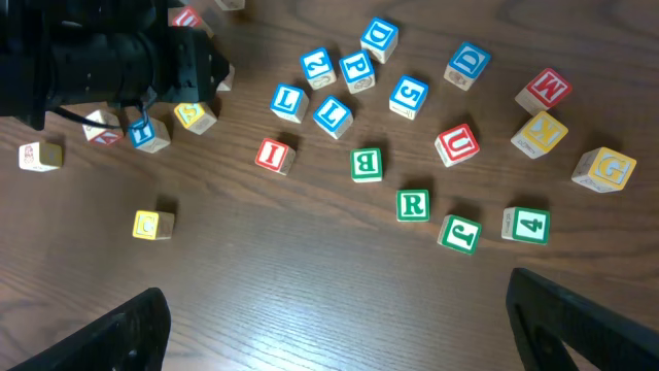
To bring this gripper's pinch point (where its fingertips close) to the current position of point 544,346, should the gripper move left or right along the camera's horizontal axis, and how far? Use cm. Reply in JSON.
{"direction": "right", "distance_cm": 5.4}

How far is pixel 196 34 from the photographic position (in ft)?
0.948

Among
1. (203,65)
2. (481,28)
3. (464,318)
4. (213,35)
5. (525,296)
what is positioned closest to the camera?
(525,296)

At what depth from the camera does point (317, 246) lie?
1.201 feet

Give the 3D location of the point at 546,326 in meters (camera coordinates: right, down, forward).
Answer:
(0.052, 0.034, 0.078)

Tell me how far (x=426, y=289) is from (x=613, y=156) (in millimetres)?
207

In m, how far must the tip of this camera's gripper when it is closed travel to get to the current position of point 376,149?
0.256

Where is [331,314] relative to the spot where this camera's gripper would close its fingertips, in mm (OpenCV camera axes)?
(5, 104, 259)

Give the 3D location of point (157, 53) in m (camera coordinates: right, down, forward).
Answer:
(-0.140, -0.108, 0.274)

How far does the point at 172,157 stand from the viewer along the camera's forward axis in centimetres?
41.3

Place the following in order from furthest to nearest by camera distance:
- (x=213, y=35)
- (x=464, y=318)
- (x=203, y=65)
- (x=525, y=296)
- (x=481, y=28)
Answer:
1. (x=213, y=35)
2. (x=481, y=28)
3. (x=464, y=318)
4. (x=203, y=65)
5. (x=525, y=296)

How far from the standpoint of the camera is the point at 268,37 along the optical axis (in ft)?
1.338

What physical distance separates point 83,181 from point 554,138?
0.545 m

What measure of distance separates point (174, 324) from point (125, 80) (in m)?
0.277

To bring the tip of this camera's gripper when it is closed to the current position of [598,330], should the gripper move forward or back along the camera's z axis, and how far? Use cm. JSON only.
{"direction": "back", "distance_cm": 3.2}

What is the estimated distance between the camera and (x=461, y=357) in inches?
12.83

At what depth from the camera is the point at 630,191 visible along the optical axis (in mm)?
317

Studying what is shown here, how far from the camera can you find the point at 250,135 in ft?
1.301

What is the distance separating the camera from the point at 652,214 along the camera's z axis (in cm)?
31.1

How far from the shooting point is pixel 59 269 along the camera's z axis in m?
0.424

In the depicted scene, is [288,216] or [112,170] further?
[112,170]

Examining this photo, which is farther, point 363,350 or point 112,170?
point 112,170

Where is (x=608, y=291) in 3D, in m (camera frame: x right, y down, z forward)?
(0.264, 0.101, 0.310)

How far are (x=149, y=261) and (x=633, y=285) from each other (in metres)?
0.507

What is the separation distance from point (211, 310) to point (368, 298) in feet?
0.587

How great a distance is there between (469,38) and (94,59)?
350 millimetres
